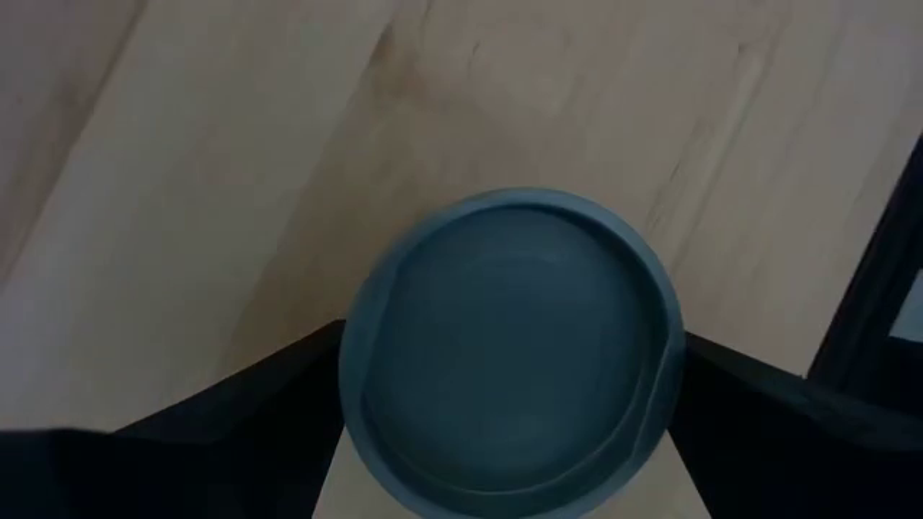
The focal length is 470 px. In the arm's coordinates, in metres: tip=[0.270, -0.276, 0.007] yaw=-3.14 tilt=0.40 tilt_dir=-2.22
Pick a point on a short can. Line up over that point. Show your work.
Short can: pixel (514, 353)
Where the gripper would land: (508, 345)
Gap right in the image ≈ -0.003 m
Gap up in the image ≈ 0.001 m
Image right, in the arm's axes = (cos(yaw), sin(yaw)) = (cos(-3.14), sin(-3.14)) = (-1.000, -0.002)
Image up, in the arm's axes = (-sin(yaw), cos(yaw)) = (0.002, -1.000)
Move = gap right · image right + gap up · image up = -0.003 · (-1.000, -0.002) + 0.001 · (0.002, -1.000) = (0.003, -0.001) m
Target = tip + move = (0.270, -0.276) + (0.003, -0.001) = (0.273, -0.277) m
Distance to move = √(0.003² + (-0.001)²) = 0.003 m
Lined up before the move (within 0.02 m)? 0.003 < 0.02, so yes
